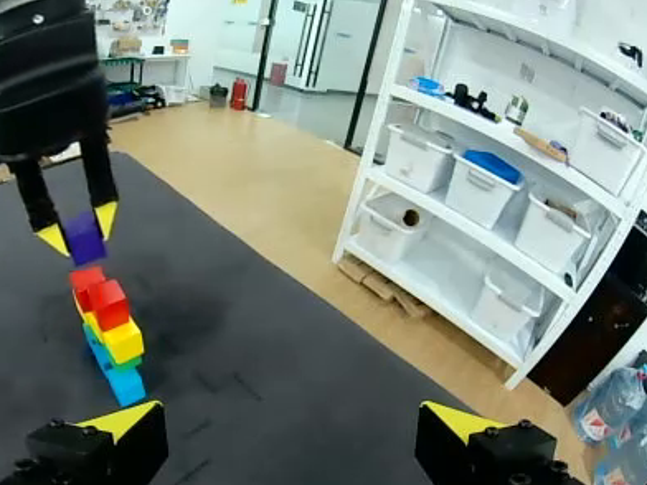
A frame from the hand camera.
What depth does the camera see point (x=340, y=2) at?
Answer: 3.01 m
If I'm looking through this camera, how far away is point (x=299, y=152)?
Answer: 3.17 m
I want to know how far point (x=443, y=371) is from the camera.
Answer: 1.35 m
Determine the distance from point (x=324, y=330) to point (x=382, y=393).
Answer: 0.11 m
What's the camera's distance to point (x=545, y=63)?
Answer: 1.25 m
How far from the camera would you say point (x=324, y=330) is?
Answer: 0.45 m
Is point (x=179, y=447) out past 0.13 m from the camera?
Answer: yes
